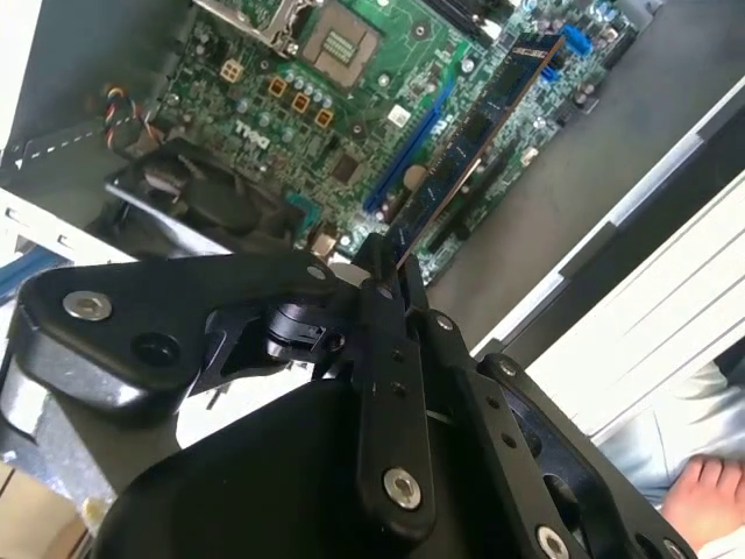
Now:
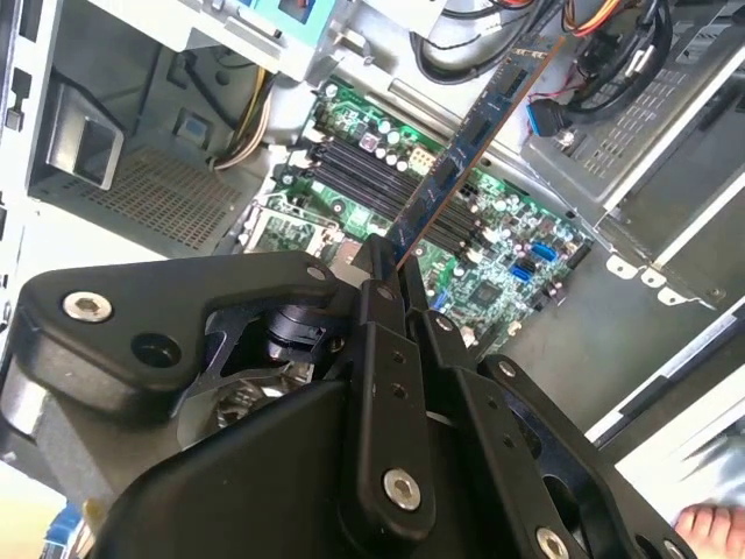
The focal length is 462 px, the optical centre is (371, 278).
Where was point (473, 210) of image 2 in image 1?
out of view
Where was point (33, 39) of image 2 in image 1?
out of view
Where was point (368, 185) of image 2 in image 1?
out of view
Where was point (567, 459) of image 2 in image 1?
on the gripper
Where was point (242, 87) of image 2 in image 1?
out of view
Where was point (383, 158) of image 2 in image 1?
out of view
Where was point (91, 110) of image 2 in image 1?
out of view
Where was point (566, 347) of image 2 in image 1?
[600, 146]
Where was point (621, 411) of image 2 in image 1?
[701, 134]
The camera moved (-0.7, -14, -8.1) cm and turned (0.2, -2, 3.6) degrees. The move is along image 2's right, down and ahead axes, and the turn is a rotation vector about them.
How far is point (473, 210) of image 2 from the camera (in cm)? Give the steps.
Same point in image 1: out of view, so can't triangulate
Depth by eye ≈ 34.8 cm
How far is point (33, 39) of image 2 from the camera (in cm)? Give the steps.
Same point in image 1: out of view, so can't triangulate
Depth by eye ≈ 16.9 cm
